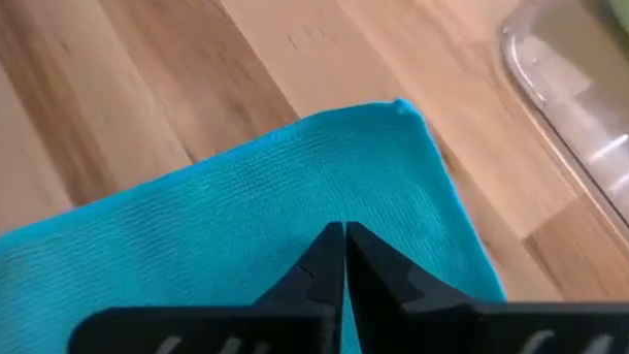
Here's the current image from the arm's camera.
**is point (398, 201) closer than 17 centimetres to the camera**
Yes.

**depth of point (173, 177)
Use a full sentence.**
The distance between the lens and point (173, 177) is 12 centimetres.

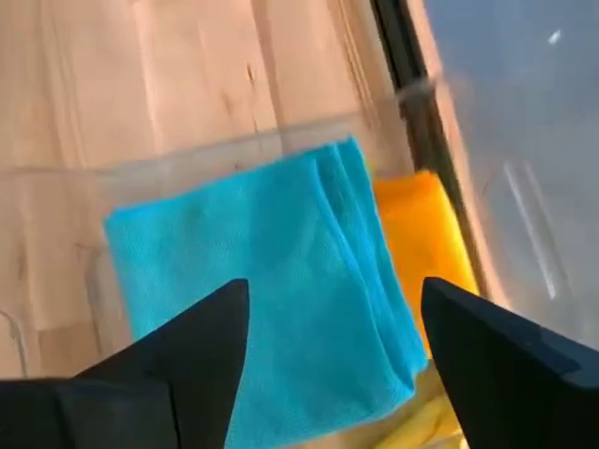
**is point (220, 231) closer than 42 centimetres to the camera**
Yes.

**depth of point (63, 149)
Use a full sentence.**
The distance between the lens and point (63, 149) is 27 centimetres.

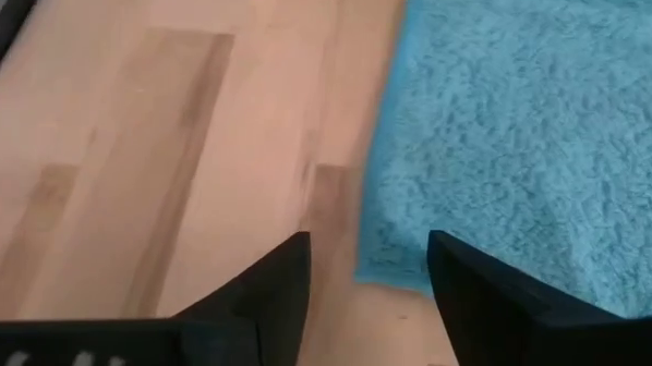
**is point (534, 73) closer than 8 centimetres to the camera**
No.

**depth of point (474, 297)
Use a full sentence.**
The distance between the lens and point (474, 297) is 8 centimetres.

